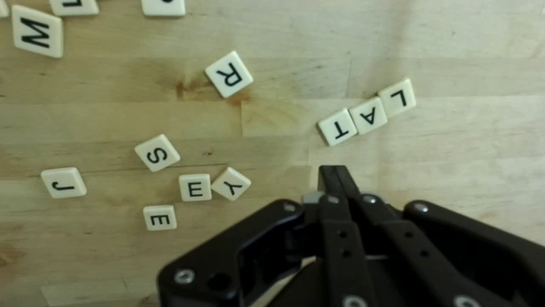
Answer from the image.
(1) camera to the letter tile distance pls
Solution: 19.8 centimeters
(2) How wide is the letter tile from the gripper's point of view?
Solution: 1.9 centimeters
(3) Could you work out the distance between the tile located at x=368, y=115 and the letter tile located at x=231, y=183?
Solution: 9.4 centimeters
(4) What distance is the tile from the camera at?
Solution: 18.6 centimeters
